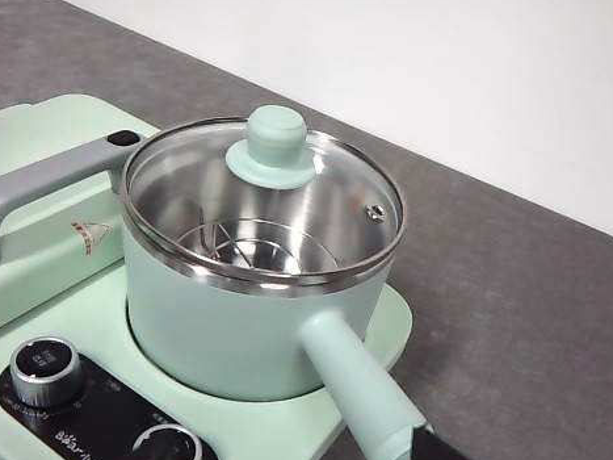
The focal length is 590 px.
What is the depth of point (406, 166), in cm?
69.0
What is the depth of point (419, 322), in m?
0.490
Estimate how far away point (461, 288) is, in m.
0.535
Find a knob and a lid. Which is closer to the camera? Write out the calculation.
Knob: pixel (46, 368), depth ≈ 30.3 cm
Lid: pixel (204, 200), depth ≈ 36.6 cm
Compare the depths: 30.3 < 36.6
Answer: knob
